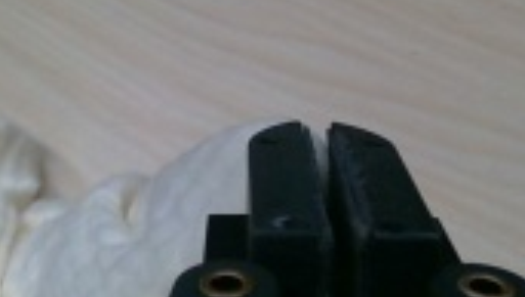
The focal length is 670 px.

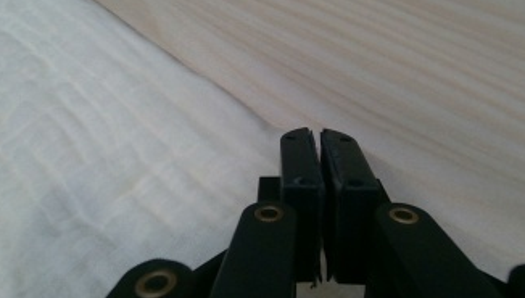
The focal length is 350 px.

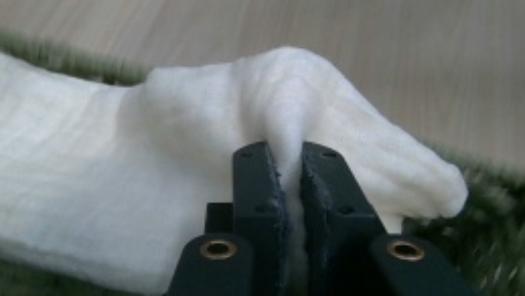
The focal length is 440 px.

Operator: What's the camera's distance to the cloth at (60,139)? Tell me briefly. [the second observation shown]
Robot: Somewhere near 13.1 cm.
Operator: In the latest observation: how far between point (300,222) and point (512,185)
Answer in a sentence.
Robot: They're about 12.4 cm apart.
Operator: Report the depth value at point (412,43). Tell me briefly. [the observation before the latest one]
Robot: 13.6 cm, roughly.
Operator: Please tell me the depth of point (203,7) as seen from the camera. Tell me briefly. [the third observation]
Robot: Roughly 35.2 cm from the viewpoint.
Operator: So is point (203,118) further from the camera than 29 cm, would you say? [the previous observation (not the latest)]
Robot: No
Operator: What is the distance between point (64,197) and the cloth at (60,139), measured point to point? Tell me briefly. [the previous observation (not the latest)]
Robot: About 2.3 cm, straight-line.
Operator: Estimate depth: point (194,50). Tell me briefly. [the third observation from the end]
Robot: Around 28.4 cm.
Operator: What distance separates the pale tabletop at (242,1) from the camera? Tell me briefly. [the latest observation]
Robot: Maybe 35.8 cm.
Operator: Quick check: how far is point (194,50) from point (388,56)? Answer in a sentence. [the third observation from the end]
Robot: My estimate is 8.2 cm.
